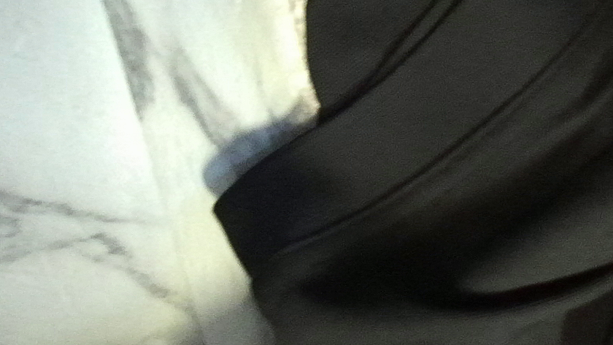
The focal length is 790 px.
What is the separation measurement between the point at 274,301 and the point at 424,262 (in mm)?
44

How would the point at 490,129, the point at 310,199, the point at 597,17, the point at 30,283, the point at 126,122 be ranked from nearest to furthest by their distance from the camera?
the point at 597,17, the point at 490,129, the point at 310,199, the point at 126,122, the point at 30,283

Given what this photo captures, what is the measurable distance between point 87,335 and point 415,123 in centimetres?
16.3

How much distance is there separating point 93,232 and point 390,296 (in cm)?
11.7

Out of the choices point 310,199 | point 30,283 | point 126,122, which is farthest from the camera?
point 30,283

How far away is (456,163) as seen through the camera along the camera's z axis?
0.210m

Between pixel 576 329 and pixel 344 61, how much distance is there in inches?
3.86

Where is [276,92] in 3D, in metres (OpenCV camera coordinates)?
(-0.008, -0.024, 0.239)

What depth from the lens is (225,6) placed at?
0.756 ft

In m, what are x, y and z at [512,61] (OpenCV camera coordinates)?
(0.051, -0.028, 0.192)

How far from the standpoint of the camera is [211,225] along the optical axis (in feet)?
0.882

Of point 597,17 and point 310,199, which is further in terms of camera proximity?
point 310,199

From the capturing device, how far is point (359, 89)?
0.218m

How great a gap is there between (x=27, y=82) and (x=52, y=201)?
0.042 metres

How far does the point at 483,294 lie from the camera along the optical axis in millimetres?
207

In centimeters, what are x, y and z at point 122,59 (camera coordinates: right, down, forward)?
(-5.3, -3.3, 24.8)

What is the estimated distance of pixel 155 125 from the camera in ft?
0.841

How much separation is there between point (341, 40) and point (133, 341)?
0.151 meters

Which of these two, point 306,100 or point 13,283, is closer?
point 306,100

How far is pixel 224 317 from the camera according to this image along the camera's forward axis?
0.287 metres

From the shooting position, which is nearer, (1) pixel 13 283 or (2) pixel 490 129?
(2) pixel 490 129

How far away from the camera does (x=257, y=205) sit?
23.9 cm

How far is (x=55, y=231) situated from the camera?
289 millimetres
